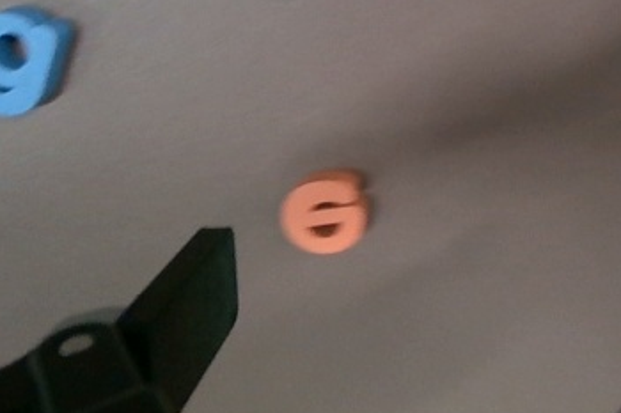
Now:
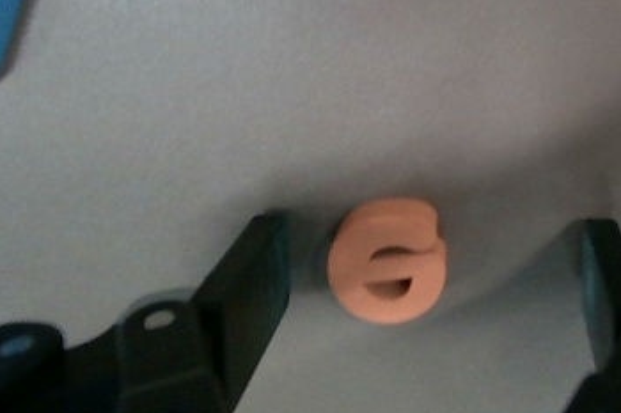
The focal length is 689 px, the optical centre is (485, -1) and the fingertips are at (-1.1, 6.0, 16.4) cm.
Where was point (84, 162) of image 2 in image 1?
[115, 152]
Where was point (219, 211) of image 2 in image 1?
[209, 183]
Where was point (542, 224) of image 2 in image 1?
[433, 175]
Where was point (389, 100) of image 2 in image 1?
[321, 102]
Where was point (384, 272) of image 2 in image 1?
[322, 219]
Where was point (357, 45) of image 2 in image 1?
[296, 67]
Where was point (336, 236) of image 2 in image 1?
[287, 197]
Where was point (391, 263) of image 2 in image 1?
[326, 213]
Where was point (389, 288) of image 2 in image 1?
[327, 229]
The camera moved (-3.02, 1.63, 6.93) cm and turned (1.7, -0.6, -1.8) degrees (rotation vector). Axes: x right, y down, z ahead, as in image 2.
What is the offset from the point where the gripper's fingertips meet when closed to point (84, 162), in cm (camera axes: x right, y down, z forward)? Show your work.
Match in image 1: (115, 152)
Lens distortion: small
Without the rotation = (115, 152) rotated by (-1.7, 0.6, 1.8) degrees = (117, 161)
Disparity in x = 117 − 84 = 33 px
Pixels from centre = 117 − 485 = -368 px
Depth = (focal length × move right − pixels from centre × move ahead) ÷ disparity = (689 × (-3.02) − (-368) × 6.93) ÷ 33 = (-2080.78 − (-2550.24)) ÷ 33 = 469.46 ÷ 33 = 14.2 cm
Right of the camera = (x − centre x) × depth ÷ focal length = (84 − 485) × 14.2 ÷ 689 = -8.3 cm
Down from the camera = (y − centre y) × depth ÷ focal length = (162 − (-1)) × 14.2 ÷ 689 = 3.4 cm
From the fingertips = (right, down, depth) − fingertips = (-8.3, 3.4, 14.2) − (-1.1, 6.0, 16.4) = (-7.2, -2.6, -2.2) cm
Between the fingers? no
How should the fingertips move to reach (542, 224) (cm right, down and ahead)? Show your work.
Match in image 1: (433, 175)
Lens distortion: small
Without the rotation = (433, 175) rotated by (-1.7, 0.6, 1.8) degrees = (434, 195)
Disparity in x = 434 − 542 = -108 px
Pixels from centre = 434 − 485 = -51 px
Depth = (focal length × move right − pixels from centre × move ahead) ÷ disparity = (689 × (-3.02) − (-51) × 6.93) ÷ (-108) = (-2080.78 − (-353.43)) ÷ (-108) = -1727.35 ÷ (-108) = 16.0 cm
Right of the camera = (x − centre x) × depth ÷ focal length = (542 − 485) × 16.0 ÷ 689 = 1.3 cm
Down from the camera = (y − centre y) × depth ÷ focal length = (224 − (-1)) × 16.0 ÷ 689 = 5.2 cm
From the fingertips = (right, down, depth) − fingertips = (1.3, 5.2, 16.0) − (-1.1, 6.0, 16.4) = (2.4, -0.8, -0.4) cm
Between the fingers? maybe
